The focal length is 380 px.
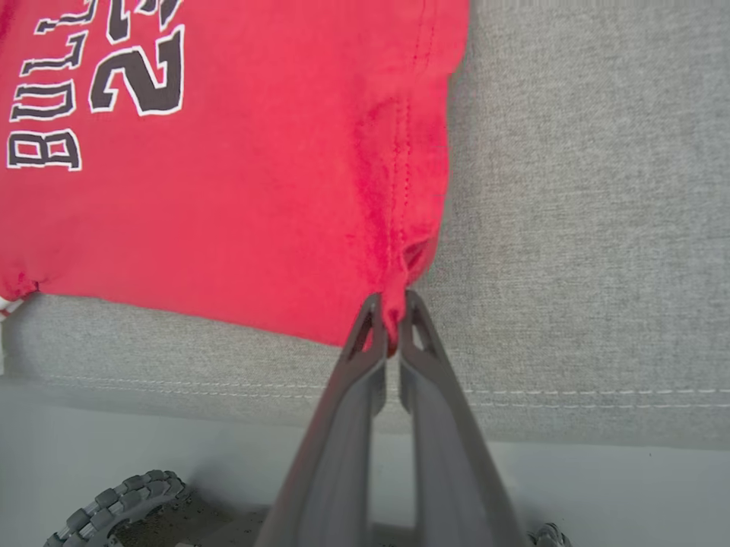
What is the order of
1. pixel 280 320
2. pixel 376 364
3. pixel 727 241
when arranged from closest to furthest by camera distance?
pixel 376 364, pixel 727 241, pixel 280 320

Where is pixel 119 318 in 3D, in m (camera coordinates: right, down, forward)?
(-0.131, 0.024, 0.204)

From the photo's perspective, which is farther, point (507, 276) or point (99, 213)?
point (99, 213)

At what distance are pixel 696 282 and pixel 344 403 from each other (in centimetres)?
12.5

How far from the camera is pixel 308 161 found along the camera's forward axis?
0.162m

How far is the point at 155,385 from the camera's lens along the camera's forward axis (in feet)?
0.672

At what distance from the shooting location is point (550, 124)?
133 mm

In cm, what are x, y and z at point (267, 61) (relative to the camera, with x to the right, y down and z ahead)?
(-4.4, -9.5, 16.8)

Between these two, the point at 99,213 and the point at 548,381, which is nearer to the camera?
the point at 548,381

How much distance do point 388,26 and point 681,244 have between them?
5.26 inches

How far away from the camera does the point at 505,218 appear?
0.137m

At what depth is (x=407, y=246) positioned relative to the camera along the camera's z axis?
12.4 cm

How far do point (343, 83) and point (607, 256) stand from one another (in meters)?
0.121

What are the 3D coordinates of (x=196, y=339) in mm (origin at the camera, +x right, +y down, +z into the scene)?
(-83, 32, 188)

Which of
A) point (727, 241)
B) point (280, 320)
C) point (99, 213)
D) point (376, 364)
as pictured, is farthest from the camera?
point (99, 213)

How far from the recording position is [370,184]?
15.1cm

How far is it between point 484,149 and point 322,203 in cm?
6.8

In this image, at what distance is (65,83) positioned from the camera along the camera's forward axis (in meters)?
0.215

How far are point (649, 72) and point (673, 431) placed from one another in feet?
0.410

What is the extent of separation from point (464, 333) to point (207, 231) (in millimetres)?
125

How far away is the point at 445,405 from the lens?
0.068 metres

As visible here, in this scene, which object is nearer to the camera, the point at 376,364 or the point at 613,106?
the point at 376,364

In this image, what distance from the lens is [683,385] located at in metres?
0.121
